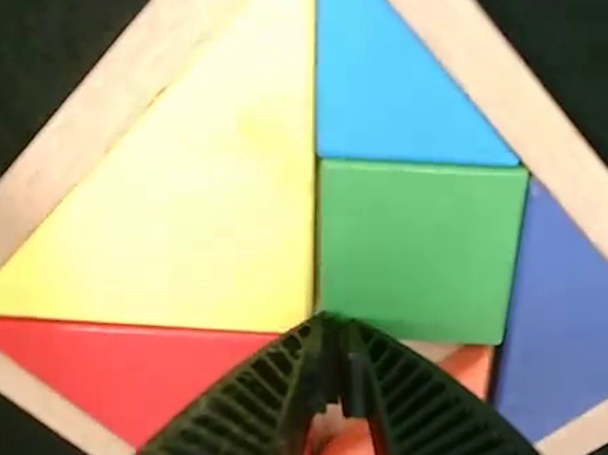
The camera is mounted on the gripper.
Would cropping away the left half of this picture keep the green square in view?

Yes

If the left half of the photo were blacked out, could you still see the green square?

Yes

